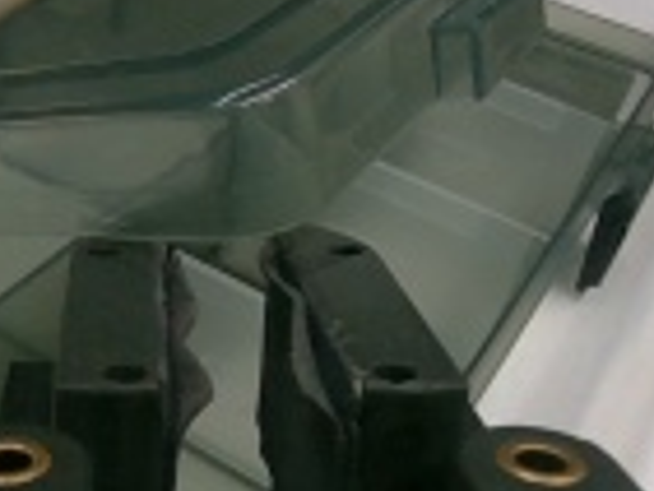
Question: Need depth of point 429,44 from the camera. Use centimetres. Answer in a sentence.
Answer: The range from the camera to point 429,44 is 11.6 centimetres.

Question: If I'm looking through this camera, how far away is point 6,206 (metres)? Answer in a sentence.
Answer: The camera sees point 6,206 at a depth of 0.097 metres.

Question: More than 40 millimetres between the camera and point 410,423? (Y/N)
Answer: Y.

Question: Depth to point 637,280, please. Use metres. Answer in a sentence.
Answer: Measured from the camera, point 637,280 is 0.260 metres away.

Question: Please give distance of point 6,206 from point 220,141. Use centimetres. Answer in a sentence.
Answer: The actual distance between point 6,206 and point 220,141 is close to 2.6 centimetres.

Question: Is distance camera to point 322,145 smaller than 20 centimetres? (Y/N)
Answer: Y.

